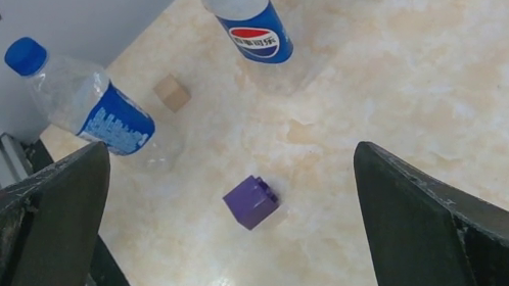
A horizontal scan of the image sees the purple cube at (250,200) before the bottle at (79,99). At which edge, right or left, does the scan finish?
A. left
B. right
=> A
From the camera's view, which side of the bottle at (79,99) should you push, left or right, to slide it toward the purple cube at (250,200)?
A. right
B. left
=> B
